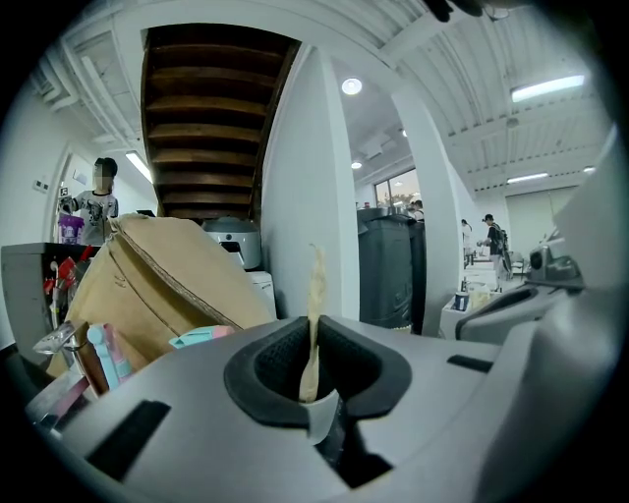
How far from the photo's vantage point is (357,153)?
16.997 ft

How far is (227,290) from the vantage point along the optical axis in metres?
0.208

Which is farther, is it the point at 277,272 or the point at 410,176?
the point at 410,176

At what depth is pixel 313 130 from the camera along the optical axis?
70.0 centimetres

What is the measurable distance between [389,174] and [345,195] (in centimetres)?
589.1

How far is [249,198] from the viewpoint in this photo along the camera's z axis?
1869 mm

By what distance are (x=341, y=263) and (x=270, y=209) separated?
1289 mm

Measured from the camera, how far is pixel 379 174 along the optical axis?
5198 mm

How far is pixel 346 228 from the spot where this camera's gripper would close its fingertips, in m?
0.477

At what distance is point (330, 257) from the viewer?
0.597m

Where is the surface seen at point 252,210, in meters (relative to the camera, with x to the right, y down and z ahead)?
(-0.872, -0.523, 2.017)

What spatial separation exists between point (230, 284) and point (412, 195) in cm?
593.2

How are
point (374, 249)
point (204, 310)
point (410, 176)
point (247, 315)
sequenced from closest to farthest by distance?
point (204, 310) < point (247, 315) < point (374, 249) < point (410, 176)

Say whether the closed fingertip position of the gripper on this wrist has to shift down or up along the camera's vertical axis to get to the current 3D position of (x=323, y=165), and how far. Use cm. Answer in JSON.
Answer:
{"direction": "up", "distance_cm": 42.2}

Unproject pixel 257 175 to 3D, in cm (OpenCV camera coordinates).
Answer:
(-64.8, -83.7, 157.2)

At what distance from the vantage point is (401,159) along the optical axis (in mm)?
4442

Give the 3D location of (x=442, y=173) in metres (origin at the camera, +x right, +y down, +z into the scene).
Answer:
(0.927, -0.525, 0.788)

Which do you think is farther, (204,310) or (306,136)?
(306,136)

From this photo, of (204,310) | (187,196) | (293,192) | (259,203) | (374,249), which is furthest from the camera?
(259,203)

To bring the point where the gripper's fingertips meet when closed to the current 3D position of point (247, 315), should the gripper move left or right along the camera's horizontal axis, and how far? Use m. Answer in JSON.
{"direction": "left", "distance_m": 0.100}

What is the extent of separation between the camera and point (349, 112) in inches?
132.20

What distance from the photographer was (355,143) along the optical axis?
4.686 meters

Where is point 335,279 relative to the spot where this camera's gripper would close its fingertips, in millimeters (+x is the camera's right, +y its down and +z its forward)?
(82, 74, 457)

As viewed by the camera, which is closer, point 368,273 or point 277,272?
point 368,273

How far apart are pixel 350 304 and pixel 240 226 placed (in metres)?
0.995

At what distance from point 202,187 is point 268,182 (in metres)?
0.845

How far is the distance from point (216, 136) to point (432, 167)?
188.4 centimetres
